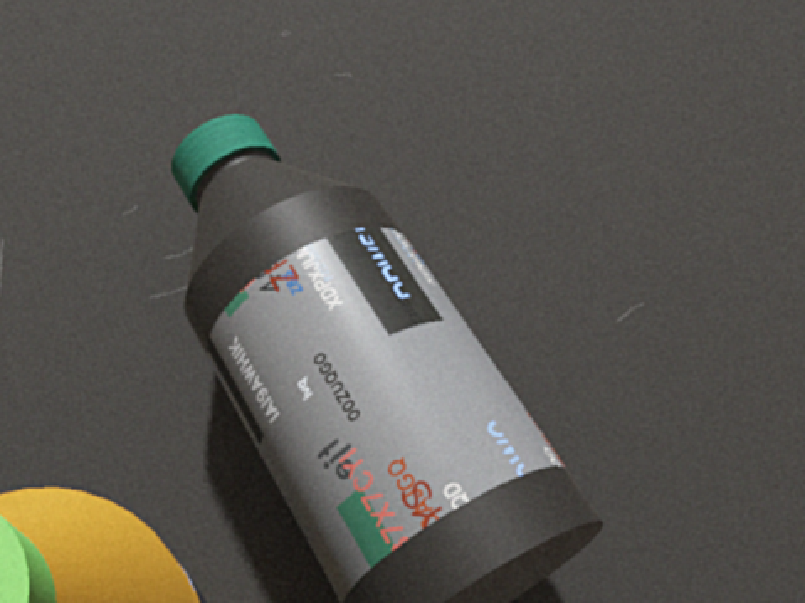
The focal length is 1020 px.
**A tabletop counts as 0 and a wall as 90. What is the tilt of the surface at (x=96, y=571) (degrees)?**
Roughly 61°

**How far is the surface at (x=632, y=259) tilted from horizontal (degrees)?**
Roughly 0°

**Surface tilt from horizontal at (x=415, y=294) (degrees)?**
Roughly 37°

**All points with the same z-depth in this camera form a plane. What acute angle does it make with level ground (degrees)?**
Roughly 28°

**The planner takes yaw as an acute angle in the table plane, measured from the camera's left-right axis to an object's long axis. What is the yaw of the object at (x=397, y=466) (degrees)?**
Roughly 59°

